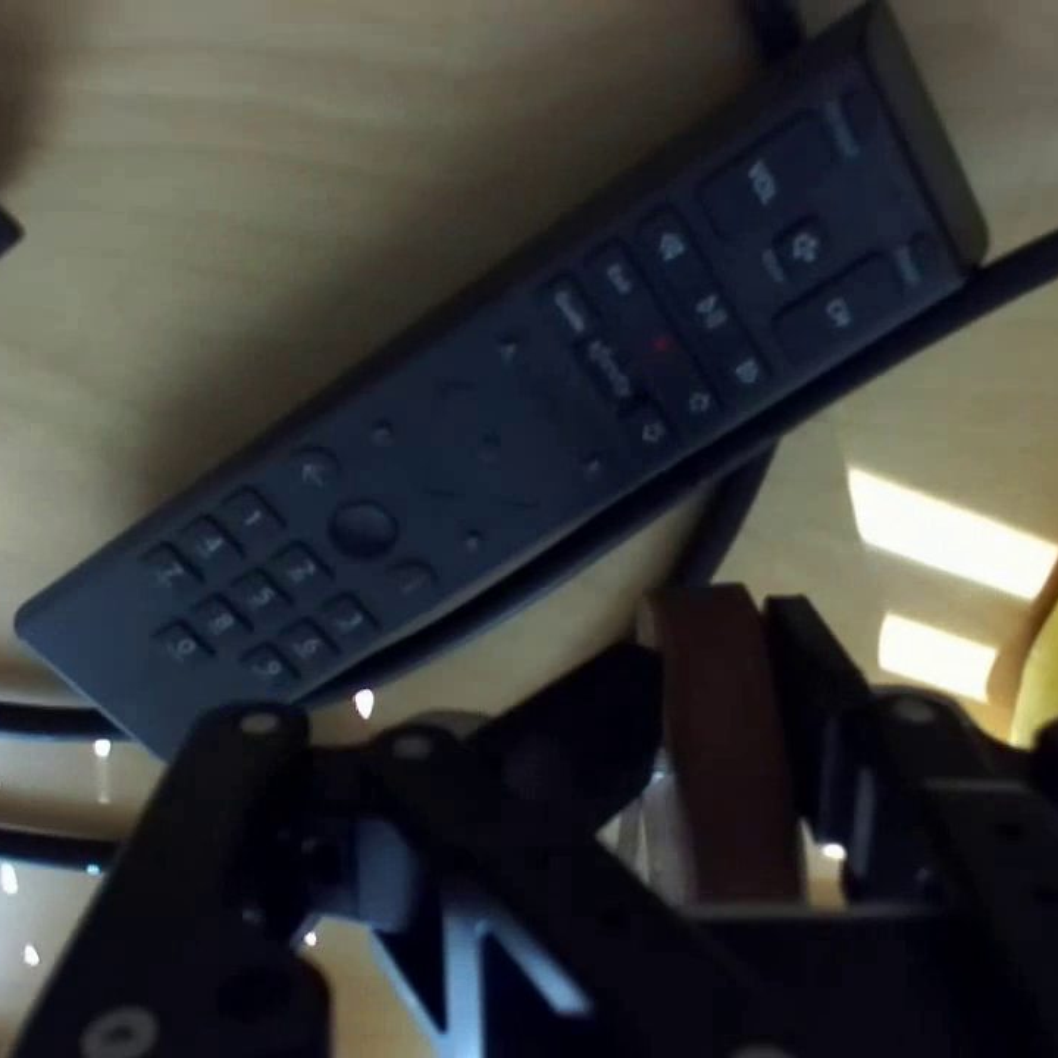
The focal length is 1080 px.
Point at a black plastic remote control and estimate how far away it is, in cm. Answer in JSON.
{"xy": [791, 229], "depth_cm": 15.9}
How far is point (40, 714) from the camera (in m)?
0.23
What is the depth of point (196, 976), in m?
0.09
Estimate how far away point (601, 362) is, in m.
0.17
